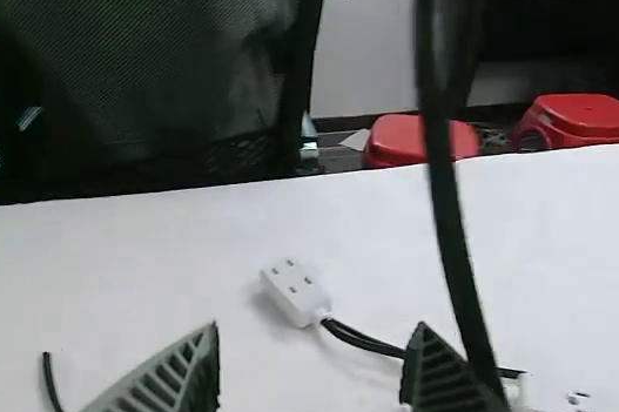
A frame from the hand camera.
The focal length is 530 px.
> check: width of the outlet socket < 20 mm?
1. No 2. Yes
1. No
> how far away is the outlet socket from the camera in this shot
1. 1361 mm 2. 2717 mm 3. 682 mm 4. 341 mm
4. 341 mm
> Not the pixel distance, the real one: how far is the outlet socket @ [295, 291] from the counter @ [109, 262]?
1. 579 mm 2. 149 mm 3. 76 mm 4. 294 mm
2. 149 mm
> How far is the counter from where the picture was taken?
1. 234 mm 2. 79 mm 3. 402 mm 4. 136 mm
3. 402 mm
